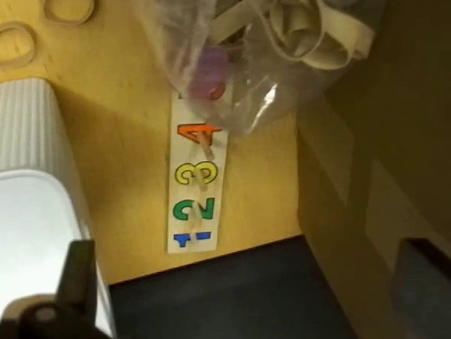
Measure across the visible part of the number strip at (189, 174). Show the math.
Real span ~ 5.4 cm
Endpoints: (169, 174), (224, 176)
Span in pixels = sqrt((224 - 169)**2 + (176 - 174)**2) = 55 px
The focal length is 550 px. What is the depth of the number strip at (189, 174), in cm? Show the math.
Depth = focal length * real span / span in pixels = 550 * 5.4 / 55 = 54.0 cm
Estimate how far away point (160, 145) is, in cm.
51.5
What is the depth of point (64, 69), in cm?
46.1
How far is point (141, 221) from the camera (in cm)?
56.8
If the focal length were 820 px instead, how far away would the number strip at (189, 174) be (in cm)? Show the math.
Depth = focal length * real span / span in pixels = 820 * 5.4 / 55 = 80.5 cm
